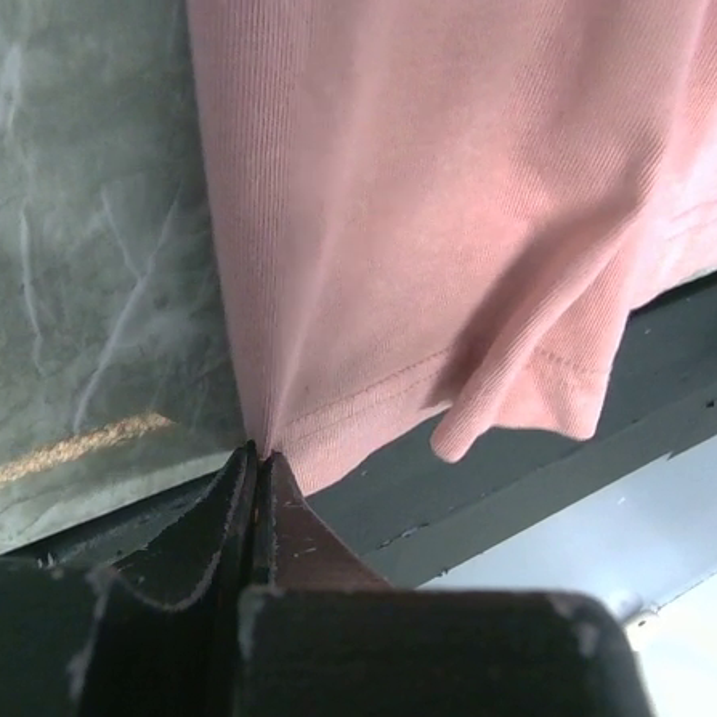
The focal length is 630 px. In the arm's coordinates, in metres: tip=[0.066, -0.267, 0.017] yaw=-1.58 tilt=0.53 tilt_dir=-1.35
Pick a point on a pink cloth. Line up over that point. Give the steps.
Pink cloth: pixel (456, 185)
Going straight down, the gripper lands at: (243, 434)
Error right in the image ≈ 0.047 m
Error up in the image ≈ 0.057 m
Image right, in the arm's axes = (cos(yaw), sin(yaw)) = (cos(-1.58), sin(-1.58)) = (-0.009, -1.000)
Image up, in the arm's axes = (-sin(yaw), cos(yaw)) = (1.000, -0.009)
Move = error right × image right + error up × image up = 0.047 × (-0.009, -1.000) + 0.057 × (1.000, -0.009) = (0.057, -0.048) m
New position = tip + move = (0.066, -0.267) + (0.057, -0.048) = (0.123, -0.315) m
Length of the move = √(0.057² + (-0.048)²) = 0.075 m
Lined up before moving (within 0.02 m)? 0.075 ≥ 0.02, so no
